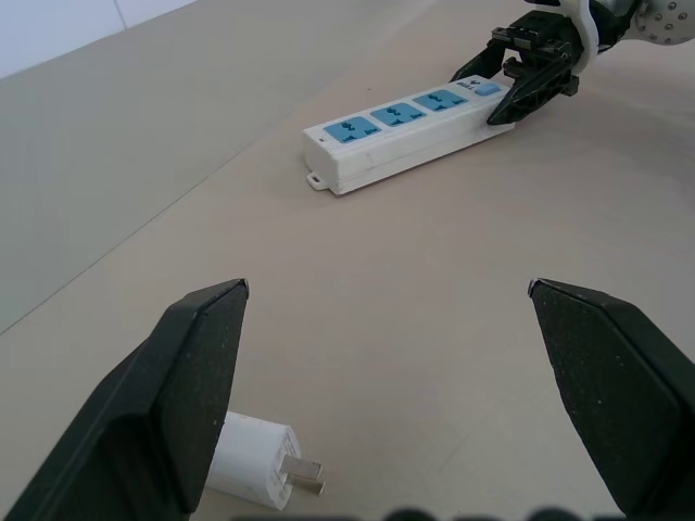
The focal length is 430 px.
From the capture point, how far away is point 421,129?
0.308m

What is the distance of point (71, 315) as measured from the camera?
0.816ft

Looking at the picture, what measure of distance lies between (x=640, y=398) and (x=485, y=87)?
0.328m

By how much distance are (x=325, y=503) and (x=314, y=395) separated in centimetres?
4.6

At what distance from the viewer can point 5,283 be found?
271 millimetres

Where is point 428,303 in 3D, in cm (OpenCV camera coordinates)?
(4.3, 2.2, 23.5)

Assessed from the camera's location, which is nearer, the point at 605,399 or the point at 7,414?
the point at 605,399

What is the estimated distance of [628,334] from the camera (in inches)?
2.74

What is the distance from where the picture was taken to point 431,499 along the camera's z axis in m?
0.166

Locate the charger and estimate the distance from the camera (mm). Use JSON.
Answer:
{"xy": [261, 467], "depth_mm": 155}

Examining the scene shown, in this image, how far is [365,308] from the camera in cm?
23.6

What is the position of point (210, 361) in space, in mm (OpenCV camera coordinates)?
(-25, 18, 77)

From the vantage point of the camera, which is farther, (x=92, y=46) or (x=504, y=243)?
(x=92, y=46)

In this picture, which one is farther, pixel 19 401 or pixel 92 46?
pixel 92 46

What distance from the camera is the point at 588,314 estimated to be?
0.259 feet

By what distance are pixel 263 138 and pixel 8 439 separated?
274 mm

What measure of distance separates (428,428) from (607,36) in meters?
0.331

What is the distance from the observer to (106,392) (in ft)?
0.199
